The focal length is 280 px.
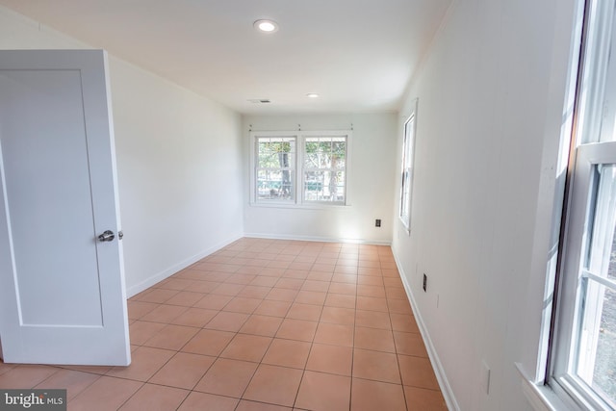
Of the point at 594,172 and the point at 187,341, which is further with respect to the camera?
the point at 187,341

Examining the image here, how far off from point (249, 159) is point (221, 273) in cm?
256

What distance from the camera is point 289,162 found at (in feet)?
17.8

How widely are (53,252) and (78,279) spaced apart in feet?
0.77

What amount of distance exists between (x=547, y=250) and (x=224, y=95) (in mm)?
4160

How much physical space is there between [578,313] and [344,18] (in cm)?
205

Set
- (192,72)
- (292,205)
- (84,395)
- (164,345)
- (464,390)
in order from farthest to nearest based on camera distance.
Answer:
(292,205) → (192,72) → (164,345) → (84,395) → (464,390)

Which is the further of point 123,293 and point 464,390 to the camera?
point 123,293

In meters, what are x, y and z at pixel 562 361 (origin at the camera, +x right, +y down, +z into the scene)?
(0.74, 0.45, 0.81)

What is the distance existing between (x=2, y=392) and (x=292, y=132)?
4.64 m

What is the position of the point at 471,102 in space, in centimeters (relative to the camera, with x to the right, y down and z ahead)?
(85, -54, 146)

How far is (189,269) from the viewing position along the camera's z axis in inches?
149

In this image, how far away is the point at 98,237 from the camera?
1792 mm

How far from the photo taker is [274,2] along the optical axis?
1772 millimetres

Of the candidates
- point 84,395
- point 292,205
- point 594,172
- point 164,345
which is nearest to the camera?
point 594,172

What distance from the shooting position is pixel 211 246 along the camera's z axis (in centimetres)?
452

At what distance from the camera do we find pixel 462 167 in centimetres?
156

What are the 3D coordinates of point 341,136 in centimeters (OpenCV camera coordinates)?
(61, -127, 513)

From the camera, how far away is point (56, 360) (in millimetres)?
1913

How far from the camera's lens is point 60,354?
1.91 m

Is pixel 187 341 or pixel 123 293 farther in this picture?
pixel 187 341

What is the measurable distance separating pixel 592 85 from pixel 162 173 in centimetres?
364

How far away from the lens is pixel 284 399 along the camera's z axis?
1.65m
